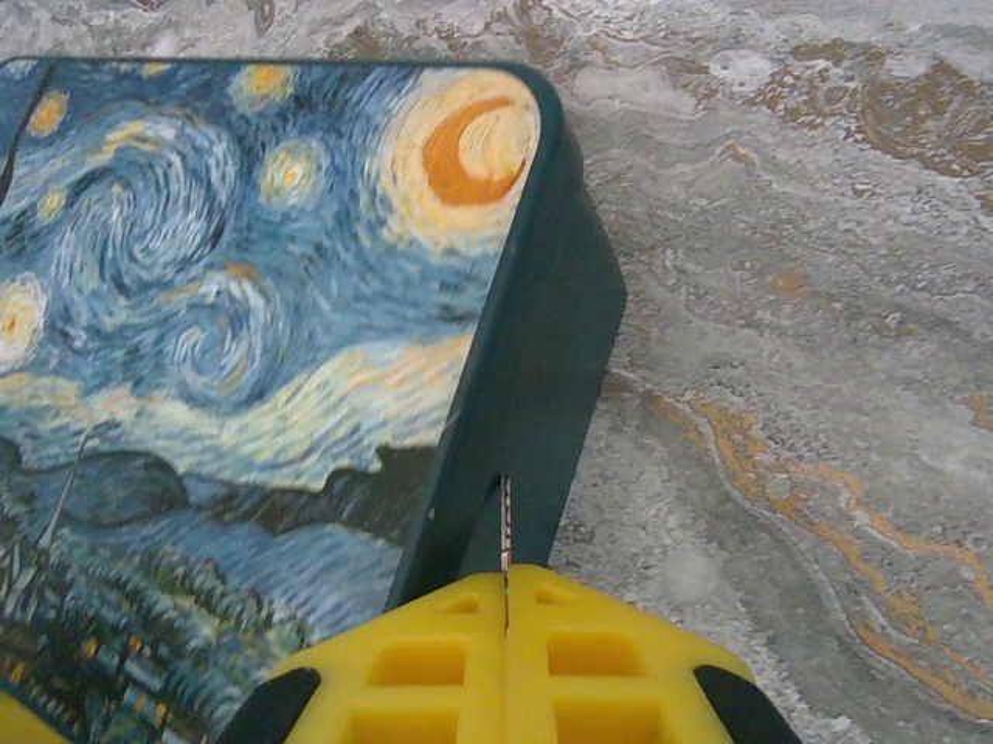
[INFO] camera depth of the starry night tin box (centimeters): 11
